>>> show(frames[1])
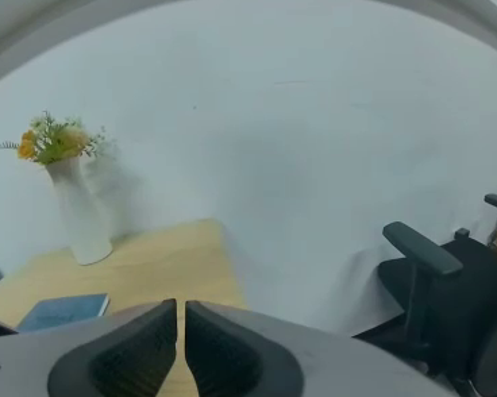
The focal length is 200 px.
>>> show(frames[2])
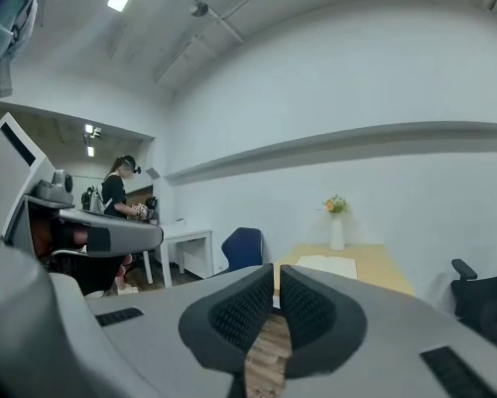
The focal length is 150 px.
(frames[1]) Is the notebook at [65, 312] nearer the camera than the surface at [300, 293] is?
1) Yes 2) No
1
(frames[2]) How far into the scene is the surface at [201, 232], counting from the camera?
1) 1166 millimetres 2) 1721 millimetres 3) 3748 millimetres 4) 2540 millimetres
2
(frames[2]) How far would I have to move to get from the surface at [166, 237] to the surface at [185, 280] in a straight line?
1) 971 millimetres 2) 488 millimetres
1
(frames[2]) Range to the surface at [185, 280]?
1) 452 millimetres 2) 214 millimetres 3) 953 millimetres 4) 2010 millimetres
4
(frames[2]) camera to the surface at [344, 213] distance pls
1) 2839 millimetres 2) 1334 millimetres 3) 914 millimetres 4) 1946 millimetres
3
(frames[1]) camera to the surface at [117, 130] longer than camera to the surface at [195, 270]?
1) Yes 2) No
1
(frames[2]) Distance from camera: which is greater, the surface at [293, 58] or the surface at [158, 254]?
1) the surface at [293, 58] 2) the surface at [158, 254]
2
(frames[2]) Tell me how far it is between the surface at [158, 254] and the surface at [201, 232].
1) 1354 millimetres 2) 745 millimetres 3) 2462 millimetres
1
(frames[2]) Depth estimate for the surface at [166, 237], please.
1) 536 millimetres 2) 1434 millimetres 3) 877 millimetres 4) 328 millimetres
2
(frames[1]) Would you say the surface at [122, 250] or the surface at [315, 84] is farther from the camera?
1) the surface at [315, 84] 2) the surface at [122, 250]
1
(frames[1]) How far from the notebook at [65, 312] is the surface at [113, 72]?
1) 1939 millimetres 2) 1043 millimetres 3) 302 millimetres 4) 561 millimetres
4
